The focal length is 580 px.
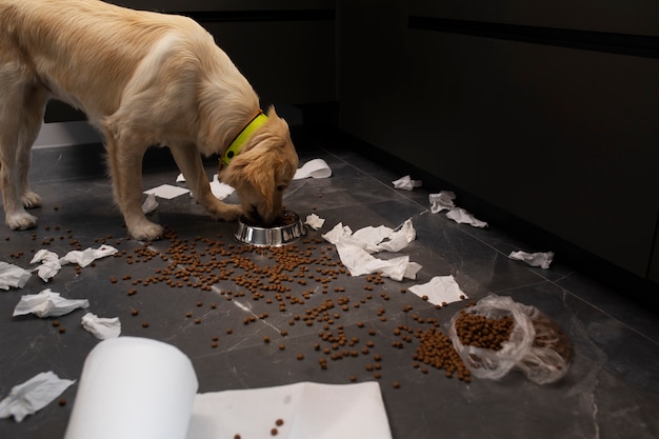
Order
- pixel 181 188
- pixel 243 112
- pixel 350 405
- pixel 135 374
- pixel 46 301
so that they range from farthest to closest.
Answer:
pixel 181 188 > pixel 243 112 > pixel 46 301 > pixel 350 405 > pixel 135 374

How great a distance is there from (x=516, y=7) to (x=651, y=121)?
36.6 inches

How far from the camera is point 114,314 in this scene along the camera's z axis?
240cm

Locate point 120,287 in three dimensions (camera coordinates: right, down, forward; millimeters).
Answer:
(-948, 310, 2615)

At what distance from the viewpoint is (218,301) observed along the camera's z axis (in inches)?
99.2

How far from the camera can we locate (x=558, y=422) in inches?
71.4

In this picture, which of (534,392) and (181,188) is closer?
(534,392)

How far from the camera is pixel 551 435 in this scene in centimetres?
176

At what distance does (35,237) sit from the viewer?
312cm

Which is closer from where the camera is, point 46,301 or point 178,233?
point 46,301

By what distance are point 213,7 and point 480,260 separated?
2592mm

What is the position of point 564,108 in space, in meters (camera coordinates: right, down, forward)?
(1.08, -0.51, 2.65)

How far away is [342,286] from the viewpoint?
264 cm

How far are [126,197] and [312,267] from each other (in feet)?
3.59

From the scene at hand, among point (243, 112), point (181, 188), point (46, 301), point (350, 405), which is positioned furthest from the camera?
point (181, 188)

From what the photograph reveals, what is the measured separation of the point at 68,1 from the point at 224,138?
1128 millimetres

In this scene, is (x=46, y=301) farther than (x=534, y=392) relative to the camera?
Yes

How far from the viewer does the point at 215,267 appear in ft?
9.27

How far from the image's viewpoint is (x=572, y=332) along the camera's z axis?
7.54 feet

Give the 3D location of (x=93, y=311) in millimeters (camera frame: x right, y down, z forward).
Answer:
(-993, 385, 2422)

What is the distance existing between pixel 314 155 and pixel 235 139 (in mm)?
1831

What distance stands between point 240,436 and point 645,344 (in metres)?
1.57

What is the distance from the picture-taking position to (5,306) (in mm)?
2455
